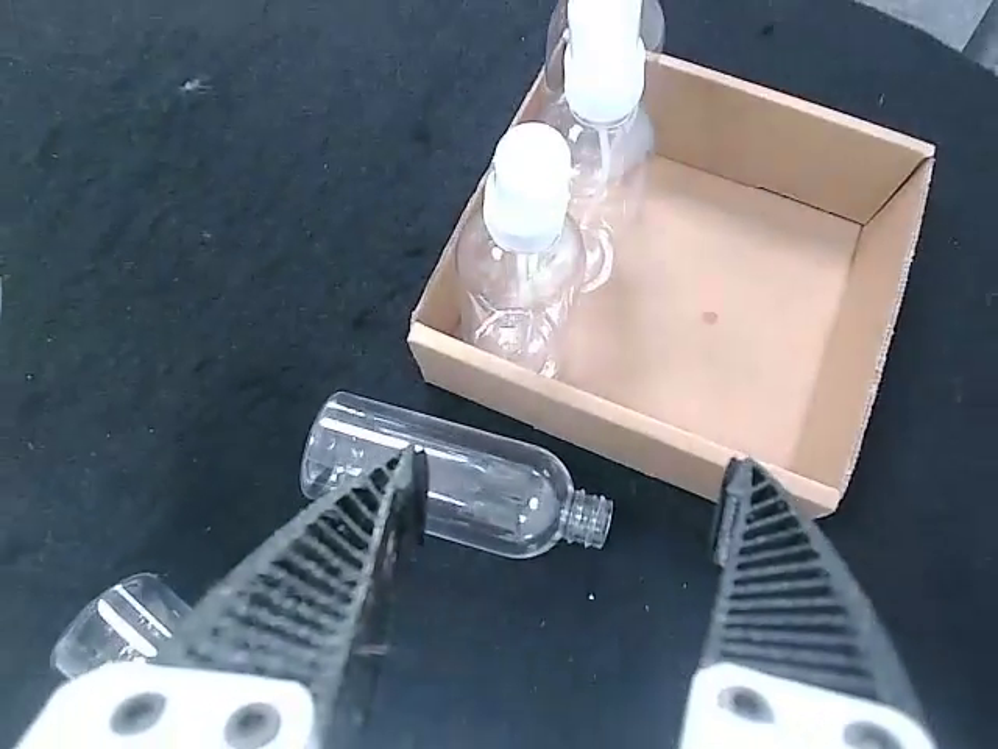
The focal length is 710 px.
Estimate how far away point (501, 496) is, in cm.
25.3
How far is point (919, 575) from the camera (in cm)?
26.3
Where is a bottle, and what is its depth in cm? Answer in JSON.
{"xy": [454, 492], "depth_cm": 25.5}
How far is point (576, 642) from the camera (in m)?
0.261
